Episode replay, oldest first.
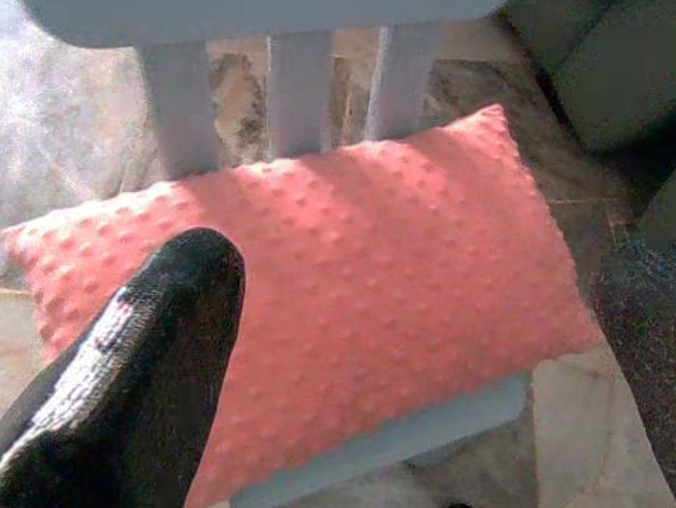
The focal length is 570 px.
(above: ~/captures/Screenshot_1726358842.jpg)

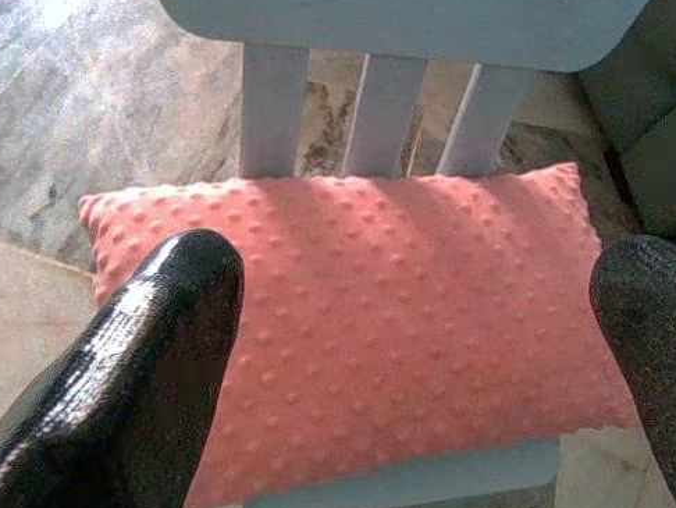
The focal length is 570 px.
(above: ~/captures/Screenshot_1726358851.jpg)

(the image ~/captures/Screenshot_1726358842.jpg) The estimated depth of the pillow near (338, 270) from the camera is 39 cm.
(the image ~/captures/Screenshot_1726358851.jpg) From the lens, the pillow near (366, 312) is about 38 cm away.
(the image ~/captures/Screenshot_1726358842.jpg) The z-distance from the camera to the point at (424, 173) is 44 cm.
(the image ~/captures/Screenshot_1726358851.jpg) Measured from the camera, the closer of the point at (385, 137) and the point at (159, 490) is the point at (159, 490).
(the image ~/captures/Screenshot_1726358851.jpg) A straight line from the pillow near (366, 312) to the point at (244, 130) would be 17 cm long.
